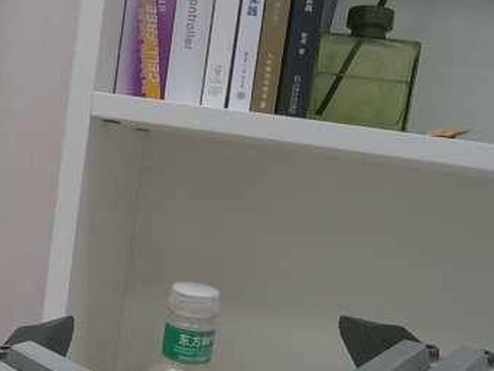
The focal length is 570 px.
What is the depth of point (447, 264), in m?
0.625
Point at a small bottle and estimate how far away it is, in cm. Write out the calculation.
Pixel: (187, 348)
Edge pixels: (165, 326), (213, 341)
Span in the image = sqrt((213 - 165)**2 + (341 - 326)**2) = 50 px
True span ~ 4.0 cm
Distance from the camera = focal length * true span / span in the image = 570 * 4.0 / 50 = 45.6 cm
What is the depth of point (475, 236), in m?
0.620
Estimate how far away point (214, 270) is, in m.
0.655
